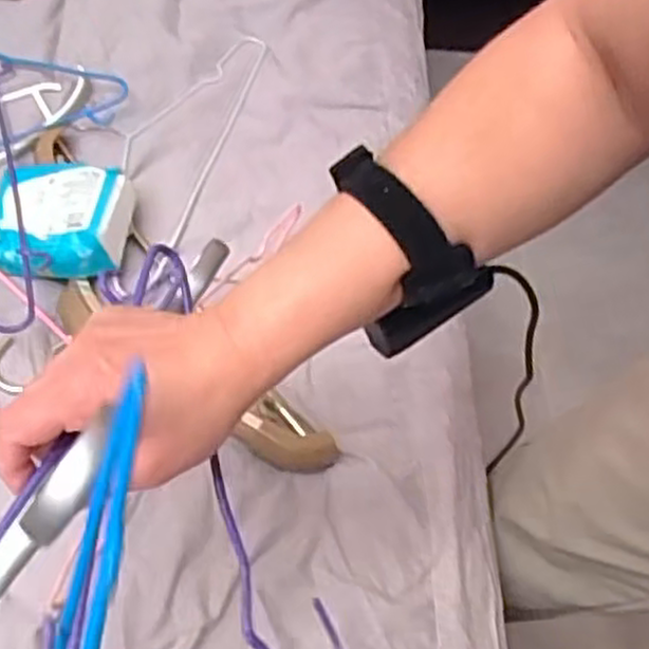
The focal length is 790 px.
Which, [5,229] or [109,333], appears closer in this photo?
[109,333]

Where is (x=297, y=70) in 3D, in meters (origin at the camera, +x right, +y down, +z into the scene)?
(-0.032, -0.297, 0.909)

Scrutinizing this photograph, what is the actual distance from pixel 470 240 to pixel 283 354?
0.101 meters

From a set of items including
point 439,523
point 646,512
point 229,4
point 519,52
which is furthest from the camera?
point 229,4

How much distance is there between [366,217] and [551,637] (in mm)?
940

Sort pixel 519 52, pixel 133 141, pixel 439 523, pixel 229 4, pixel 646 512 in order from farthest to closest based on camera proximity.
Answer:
pixel 229 4 → pixel 133 141 → pixel 439 523 → pixel 646 512 → pixel 519 52

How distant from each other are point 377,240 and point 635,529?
41.0 centimetres

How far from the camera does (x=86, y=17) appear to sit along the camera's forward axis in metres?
0.876

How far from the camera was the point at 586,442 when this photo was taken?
64.9 centimetres

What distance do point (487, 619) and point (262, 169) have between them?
0.475 meters

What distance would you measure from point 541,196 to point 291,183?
1.642 feet

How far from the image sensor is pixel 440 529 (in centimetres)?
70.6

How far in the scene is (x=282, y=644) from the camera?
615 millimetres

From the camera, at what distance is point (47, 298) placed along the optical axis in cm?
72.3

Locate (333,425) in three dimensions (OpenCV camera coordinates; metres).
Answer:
(0.005, 0.086, 0.709)

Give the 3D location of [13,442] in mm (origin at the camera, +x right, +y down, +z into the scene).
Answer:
(-137, 52, 338)

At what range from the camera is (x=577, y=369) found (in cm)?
142.0

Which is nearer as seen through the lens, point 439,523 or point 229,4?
point 439,523

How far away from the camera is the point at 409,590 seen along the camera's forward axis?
2.202ft

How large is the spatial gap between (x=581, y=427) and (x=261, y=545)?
269 millimetres

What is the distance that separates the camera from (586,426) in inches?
25.60

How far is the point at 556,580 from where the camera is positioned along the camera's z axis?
793 mm

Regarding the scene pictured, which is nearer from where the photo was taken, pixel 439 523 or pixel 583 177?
pixel 583 177
